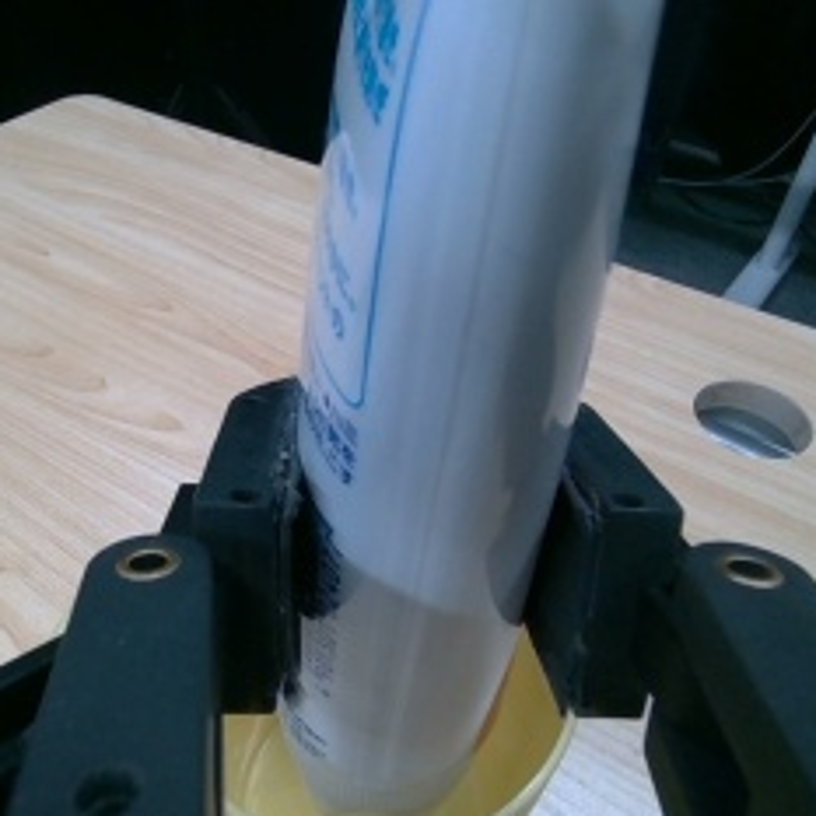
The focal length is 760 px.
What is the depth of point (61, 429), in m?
0.339
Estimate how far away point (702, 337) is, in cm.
37.8
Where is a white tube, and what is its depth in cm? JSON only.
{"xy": [488, 89], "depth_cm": 5.6}
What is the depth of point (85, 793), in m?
0.049
